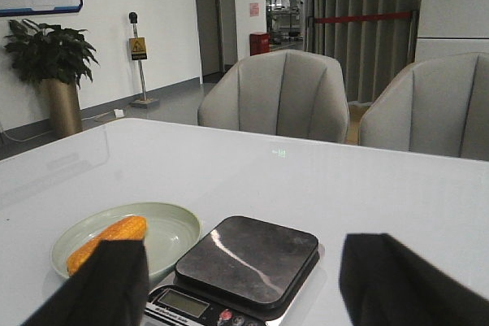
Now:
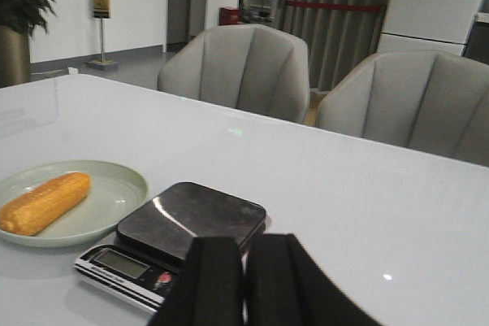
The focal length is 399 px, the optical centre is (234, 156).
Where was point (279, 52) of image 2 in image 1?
[312, 74]
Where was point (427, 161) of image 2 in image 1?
[482, 169]
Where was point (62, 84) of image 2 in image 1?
[110, 129]
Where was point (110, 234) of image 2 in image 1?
[170, 274]
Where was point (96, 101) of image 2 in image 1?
[143, 142]
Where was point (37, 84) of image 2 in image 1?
[89, 131]
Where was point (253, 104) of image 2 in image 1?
[292, 127]
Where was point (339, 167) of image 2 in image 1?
[388, 185]
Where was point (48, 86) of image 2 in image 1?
[98, 133]
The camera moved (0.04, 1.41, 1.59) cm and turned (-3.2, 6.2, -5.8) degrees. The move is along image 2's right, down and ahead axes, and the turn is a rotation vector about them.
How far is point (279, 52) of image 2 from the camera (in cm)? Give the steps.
Same point in image 1: (312, 74)
Lens distortion: small
Corrected for the turn = (312, 74) rotated by (3.2, -6.2, 5.8) degrees = (278, 58)
Shift in y = 58 - 52 = 6 px, too small to triangulate
Depth: about 120.3 cm
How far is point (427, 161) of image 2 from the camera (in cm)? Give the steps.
Same point in image 1: (482, 169)
Lens distortion: small
Corrected for the turn = (482, 169) rotated by (3.2, -6.2, 5.8) degrees = (424, 168)
Shift in y = 168 - 161 = 7 px, too small to triangulate
Depth: about 78.3 cm
